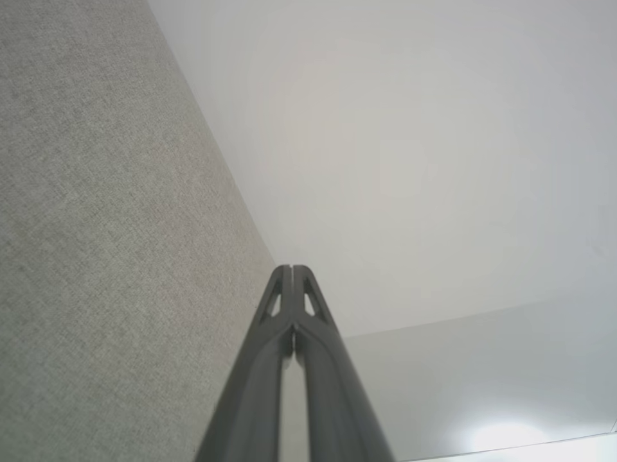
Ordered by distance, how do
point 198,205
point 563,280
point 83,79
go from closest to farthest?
point 83,79, point 198,205, point 563,280

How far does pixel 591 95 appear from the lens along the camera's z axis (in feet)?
1.50

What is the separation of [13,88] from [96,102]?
57mm

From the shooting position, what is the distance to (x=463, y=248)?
65.6 cm

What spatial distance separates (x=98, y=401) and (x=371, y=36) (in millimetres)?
532

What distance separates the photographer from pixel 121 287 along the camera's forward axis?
0.18 meters

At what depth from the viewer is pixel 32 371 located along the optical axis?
0.429ft

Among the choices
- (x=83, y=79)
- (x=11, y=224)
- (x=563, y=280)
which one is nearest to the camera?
(x=11, y=224)

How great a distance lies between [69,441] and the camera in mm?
139

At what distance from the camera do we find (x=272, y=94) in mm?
525

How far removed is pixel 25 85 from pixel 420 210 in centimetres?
59.5

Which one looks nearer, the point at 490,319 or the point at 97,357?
the point at 97,357

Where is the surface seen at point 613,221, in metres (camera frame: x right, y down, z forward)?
(0.561, -0.017, 0.578)

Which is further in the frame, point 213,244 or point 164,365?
point 213,244

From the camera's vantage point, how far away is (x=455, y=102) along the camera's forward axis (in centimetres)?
49.2

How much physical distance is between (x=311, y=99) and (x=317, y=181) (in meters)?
0.15

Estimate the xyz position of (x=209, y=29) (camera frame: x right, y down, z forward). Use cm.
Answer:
(-15.5, -31.5, 47.2)

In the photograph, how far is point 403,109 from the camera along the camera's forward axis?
1.699ft

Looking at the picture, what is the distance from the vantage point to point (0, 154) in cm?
13.4

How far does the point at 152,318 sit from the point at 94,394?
0.05 metres

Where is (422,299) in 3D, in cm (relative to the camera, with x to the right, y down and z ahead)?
(26.8, 16.2, 75.8)

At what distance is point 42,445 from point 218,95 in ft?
1.71

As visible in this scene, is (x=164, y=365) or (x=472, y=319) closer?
(x=164, y=365)
